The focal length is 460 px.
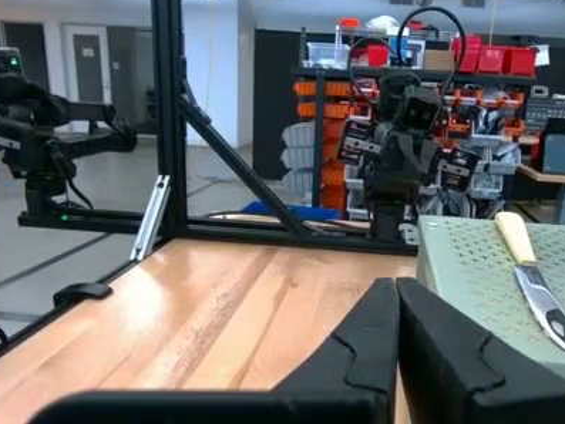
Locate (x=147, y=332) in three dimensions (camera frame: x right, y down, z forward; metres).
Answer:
(-0.140, 0.128, 0.509)

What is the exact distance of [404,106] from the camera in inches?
22.68

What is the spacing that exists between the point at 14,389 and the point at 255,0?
5.015 m

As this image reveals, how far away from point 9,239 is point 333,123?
90.08 inches

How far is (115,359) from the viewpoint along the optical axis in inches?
18.18

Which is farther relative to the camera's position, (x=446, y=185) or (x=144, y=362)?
(x=446, y=185)

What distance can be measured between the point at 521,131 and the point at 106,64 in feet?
13.886

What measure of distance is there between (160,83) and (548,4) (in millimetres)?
4836

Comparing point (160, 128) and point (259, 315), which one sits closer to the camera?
point (259, 315)

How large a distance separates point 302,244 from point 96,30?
493.0 cm

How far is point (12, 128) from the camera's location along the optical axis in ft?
2.574

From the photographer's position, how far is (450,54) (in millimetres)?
2224

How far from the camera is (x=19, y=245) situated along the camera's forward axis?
3234mm

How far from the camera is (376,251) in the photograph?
746mm

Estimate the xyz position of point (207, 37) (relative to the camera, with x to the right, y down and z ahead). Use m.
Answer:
(-0.768, -1.838, 5.023)

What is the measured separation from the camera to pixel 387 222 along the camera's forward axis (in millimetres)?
744

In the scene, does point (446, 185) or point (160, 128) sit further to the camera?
point (160, 128)

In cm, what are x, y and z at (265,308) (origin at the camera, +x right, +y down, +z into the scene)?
(-1.8, 11.7, 56.5)

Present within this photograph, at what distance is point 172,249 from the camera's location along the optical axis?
75.9 centimetres

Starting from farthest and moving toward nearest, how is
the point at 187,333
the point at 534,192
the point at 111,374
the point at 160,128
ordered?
the point at 534,192 > the point at 160,128 > the point at 187,333 > the point at 111,374

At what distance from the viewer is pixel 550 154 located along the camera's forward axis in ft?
6.891

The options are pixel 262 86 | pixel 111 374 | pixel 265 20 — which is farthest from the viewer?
pixel 265 20

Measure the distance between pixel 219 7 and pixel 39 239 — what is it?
2990 mm
